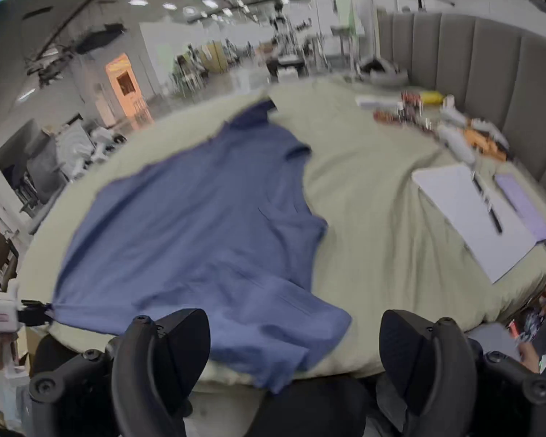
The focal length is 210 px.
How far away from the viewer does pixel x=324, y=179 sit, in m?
0.320 m or so.
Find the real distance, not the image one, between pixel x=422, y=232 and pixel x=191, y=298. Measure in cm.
Estimated: 30.0 cm.
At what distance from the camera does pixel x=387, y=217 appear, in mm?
Maybe 242 mm.
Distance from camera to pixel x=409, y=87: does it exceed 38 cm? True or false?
True
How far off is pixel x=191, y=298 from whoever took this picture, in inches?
Looks like 9.0 in.
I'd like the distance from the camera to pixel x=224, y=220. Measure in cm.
Roughly 30.6 cm from the viewpoint.
